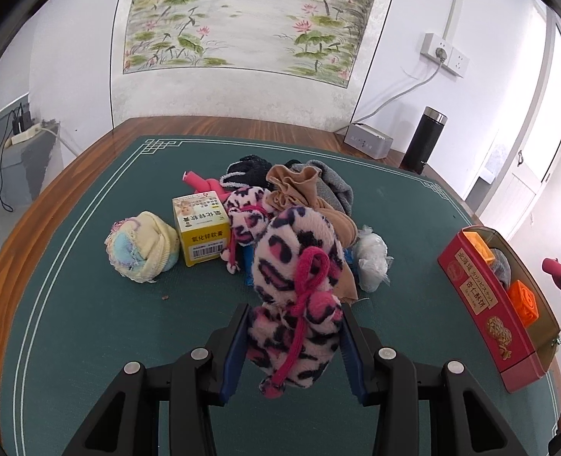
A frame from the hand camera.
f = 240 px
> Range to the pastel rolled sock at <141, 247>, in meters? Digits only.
0.16
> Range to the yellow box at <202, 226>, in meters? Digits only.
0.19
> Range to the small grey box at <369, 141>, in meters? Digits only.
0.54
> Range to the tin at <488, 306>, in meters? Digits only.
0.19
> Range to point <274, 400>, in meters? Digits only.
0.13
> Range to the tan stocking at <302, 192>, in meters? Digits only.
0.18
